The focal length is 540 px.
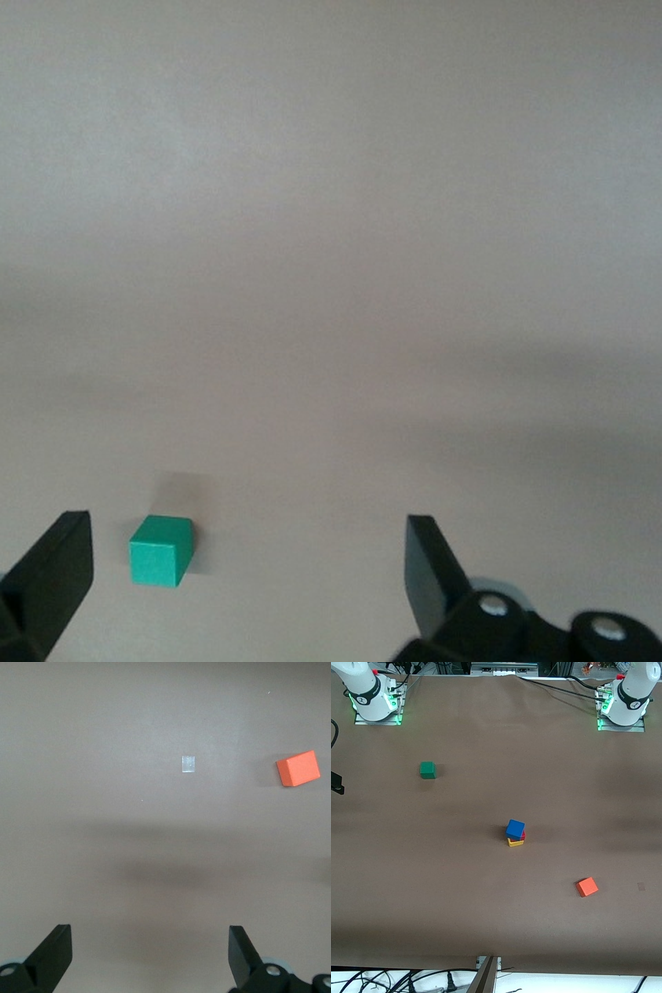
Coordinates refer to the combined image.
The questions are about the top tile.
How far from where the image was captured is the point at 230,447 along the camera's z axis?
0.54 metres

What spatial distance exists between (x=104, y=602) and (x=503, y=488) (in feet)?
1.51

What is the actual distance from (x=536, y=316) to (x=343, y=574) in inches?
12.88

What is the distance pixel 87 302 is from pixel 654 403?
21.46 inches

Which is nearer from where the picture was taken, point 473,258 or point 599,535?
point 473,258

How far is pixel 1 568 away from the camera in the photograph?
23.06 inches

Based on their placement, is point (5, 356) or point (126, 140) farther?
point (5, 356)

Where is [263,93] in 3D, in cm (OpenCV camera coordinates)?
(-5.9, -21.0, 46.6)

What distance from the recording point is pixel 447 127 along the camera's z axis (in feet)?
1.53

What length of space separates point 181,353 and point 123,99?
9.54 inches

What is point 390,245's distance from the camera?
489mm

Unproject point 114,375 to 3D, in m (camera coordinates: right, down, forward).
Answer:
(-0.221, 0.046, 0.529)

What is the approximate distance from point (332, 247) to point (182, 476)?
0.931ft

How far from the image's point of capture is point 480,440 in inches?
20.56

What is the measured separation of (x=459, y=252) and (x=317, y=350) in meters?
0.16

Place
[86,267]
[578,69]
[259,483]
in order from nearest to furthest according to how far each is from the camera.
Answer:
[578,69], [86,267], [259,483]

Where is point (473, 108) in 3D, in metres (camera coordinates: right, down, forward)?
(0.120, -0.189, 0.461)

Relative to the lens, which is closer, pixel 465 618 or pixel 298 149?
pixel 465 618

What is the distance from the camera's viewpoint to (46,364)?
1.743ft

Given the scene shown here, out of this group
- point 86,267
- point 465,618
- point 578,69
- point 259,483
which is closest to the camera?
point 465,618

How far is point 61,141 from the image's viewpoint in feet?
1.59

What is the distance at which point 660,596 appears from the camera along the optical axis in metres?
0.55

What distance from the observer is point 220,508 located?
55.4 cm
